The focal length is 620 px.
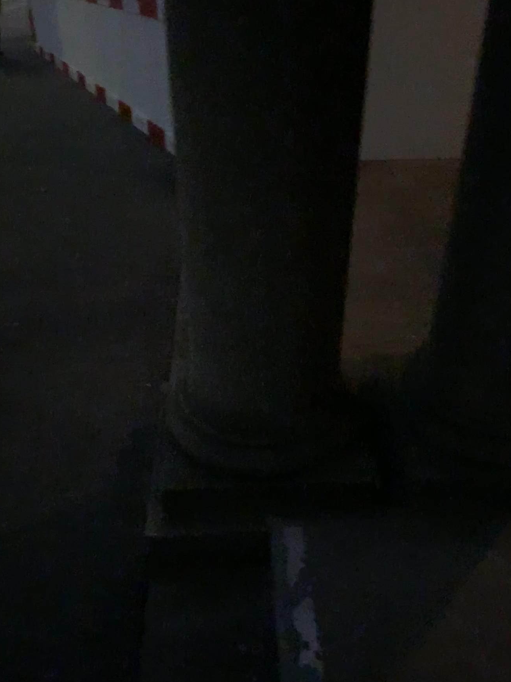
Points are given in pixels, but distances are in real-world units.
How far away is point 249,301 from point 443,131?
3096 mm

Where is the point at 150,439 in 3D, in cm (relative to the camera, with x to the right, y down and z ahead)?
(-37, 34, 216)

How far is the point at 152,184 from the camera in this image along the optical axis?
14.9ft

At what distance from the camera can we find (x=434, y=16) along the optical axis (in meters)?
3.62

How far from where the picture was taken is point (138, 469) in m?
2.04

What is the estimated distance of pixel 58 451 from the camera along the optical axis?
2134 mm

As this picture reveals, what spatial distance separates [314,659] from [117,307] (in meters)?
2.00

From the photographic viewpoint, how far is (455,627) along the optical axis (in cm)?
140

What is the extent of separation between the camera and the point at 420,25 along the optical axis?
3629 millimetres

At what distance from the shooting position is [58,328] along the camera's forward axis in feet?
9.28

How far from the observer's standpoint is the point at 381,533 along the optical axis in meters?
1.61

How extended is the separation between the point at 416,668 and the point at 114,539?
90cm

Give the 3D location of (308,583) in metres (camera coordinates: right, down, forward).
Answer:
(0.13, 0.58, 1.49)

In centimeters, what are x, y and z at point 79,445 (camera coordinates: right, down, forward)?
(-61, 36, 216)

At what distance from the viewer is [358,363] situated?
2068 millimetres

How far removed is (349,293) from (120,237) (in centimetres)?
164

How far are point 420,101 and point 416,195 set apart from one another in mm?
775

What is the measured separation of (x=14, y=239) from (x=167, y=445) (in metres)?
2.47
